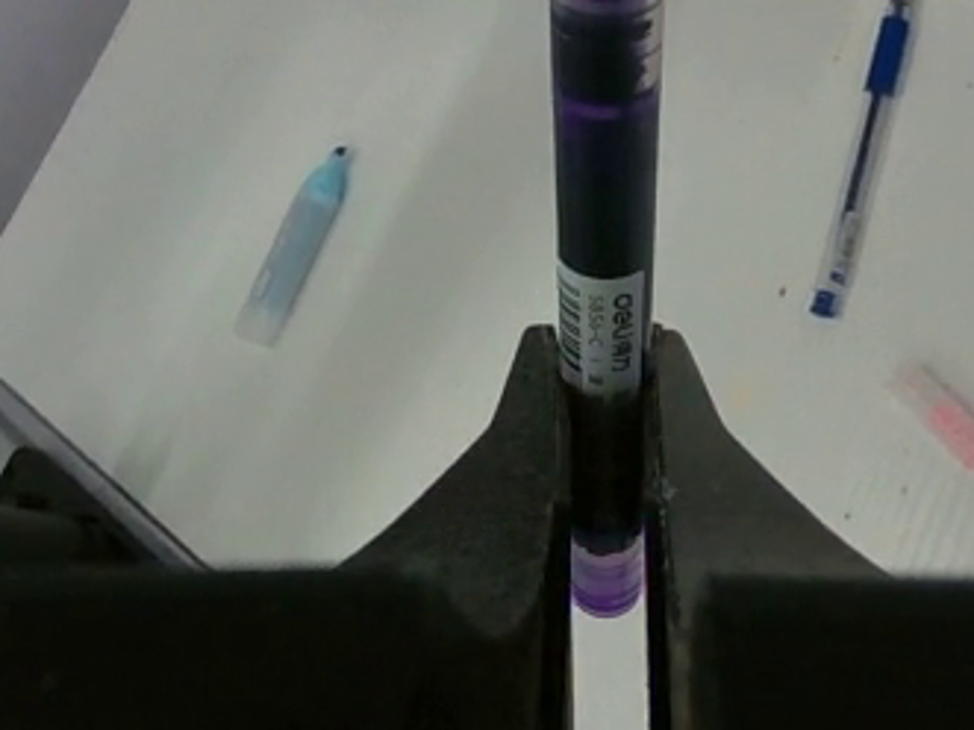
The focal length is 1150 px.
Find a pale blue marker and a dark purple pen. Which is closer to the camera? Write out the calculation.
Pale blue marker: at (295, 248), depth ≈ 55.3 cm
Dark purple pen: at (604, 48), depth ≈ 9.5 cm
Comparison: 9.5 < 55.3
Closer to the camera: dark purple pen
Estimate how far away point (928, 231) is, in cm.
38.7
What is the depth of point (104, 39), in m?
0.810
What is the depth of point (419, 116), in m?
0.551
